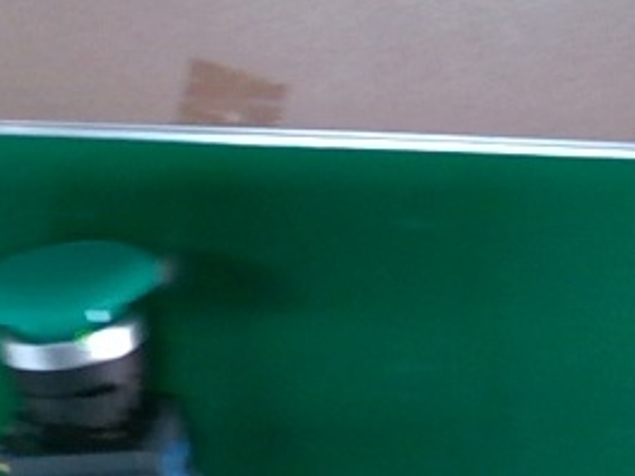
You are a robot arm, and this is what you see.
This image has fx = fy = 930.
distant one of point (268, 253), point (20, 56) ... Point (20, 56).
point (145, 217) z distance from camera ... 20.4 cm.
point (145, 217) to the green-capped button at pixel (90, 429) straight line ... 4.8 cm.
